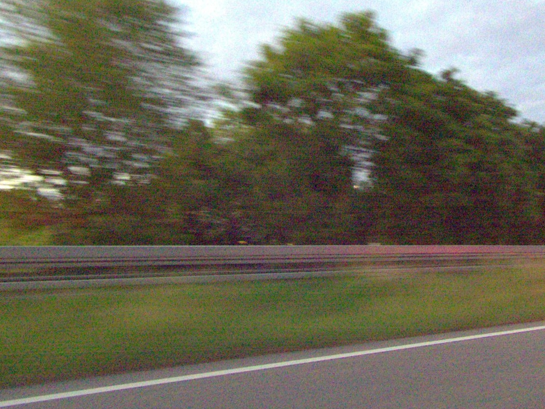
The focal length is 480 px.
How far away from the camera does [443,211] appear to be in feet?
96.2

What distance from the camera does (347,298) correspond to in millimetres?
8456

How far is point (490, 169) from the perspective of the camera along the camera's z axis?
31914mm

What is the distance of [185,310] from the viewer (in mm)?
6542

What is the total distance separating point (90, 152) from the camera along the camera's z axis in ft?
70.0

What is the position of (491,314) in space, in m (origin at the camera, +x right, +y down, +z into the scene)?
(3.63, 1.75, 7.80)

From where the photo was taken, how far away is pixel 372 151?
26.2 meters

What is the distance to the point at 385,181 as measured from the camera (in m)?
29.1

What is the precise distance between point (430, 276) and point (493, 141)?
63.4 feet

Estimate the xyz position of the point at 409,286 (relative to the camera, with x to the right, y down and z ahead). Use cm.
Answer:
(257, 147, 887)

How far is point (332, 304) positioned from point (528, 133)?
99.3ft

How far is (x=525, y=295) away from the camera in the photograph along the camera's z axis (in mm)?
9110

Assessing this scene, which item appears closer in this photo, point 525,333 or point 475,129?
point 525,333

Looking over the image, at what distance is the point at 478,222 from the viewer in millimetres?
31169

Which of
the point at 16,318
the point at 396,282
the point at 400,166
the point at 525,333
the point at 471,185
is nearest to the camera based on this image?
the point at 16,318

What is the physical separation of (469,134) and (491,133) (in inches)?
273

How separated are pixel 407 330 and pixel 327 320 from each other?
118cm

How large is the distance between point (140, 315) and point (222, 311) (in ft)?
4.26

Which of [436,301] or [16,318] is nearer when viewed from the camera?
[16,318]

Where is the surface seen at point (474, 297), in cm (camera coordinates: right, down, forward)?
(366, 163, 858)

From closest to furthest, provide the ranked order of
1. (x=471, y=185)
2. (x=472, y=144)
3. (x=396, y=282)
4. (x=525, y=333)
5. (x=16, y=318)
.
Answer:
1. (x=16, y=318)
2. (x=525, y=333)
3. (x=396, y=282)
4. (x=472, y=144)
5. (x=471, y=185)

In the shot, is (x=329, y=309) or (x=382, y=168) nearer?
(x=329, y=309)

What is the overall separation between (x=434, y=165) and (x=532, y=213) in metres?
6.75
